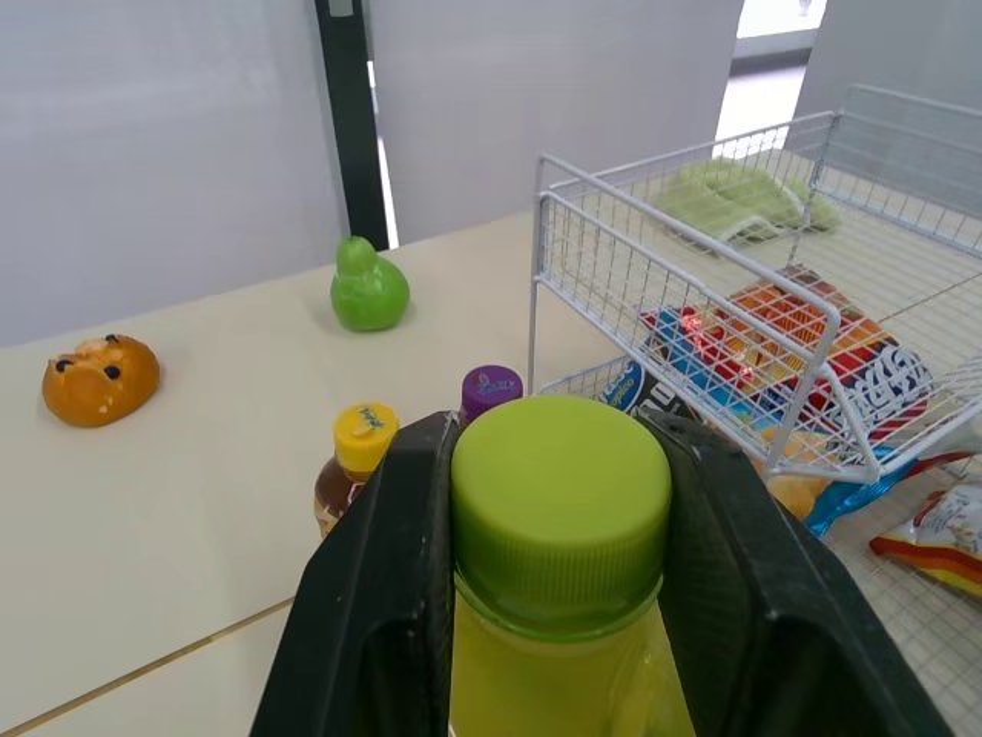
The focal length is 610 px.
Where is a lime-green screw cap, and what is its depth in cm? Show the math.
Position in the image: (560, 476)
Edge pixels: (560, 396), (560, 634)
Apparent size = 634 − 396 = 238 px
True size ≈ 3.4 cm
Distance = focal length × true size / apparent size = 610 × 3.4 / 238 = 8.7 cm
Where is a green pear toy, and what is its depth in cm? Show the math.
Position in the image: (370, 287)
Edge pixels: (370, 244), (370, 330)
Apparent size = 330 − 244 = 86 px
True size ≈ 8.0 cm
Distance = focal length × true size / apparent size = 610 × 8.0 / 86 = 56.7 cm
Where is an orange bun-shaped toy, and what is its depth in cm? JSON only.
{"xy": [100, 383], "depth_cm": 46.7}
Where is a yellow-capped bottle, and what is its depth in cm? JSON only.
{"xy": [365, 426], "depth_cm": 25.5}
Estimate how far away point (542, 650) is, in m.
0.081
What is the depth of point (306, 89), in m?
0.721
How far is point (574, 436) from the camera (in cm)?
8.7
